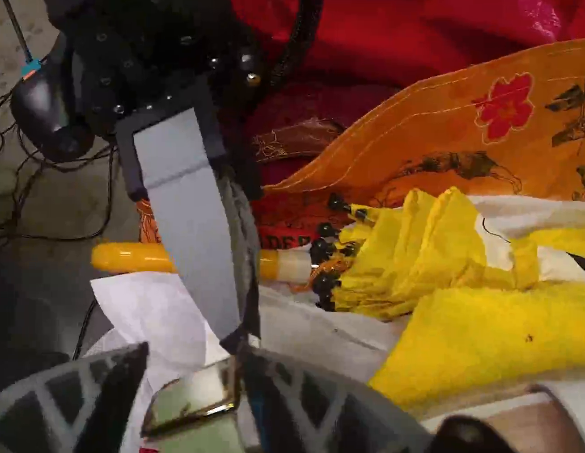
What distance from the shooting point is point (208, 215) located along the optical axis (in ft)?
0.46

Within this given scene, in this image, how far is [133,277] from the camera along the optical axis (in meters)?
0.20

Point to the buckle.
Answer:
(194, 398)

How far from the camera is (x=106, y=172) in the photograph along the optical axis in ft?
3.95

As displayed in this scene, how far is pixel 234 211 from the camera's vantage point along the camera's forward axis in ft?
0.50

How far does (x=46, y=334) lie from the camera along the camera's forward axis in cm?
98.4

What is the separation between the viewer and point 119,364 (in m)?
0.10

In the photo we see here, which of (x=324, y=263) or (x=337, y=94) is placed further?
(x=337, y=94)

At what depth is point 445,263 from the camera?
235 millimetres

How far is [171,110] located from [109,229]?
1083mm

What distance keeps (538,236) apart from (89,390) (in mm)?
266

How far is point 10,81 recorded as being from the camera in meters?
1.33

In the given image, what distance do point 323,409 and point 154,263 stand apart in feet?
0.50

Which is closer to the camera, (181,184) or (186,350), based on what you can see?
(181,184)

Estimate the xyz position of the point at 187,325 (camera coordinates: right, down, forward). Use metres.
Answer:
(-0.045, 0.045, 0.190)

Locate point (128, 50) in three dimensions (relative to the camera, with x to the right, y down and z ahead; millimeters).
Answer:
(-49, -56, 126)
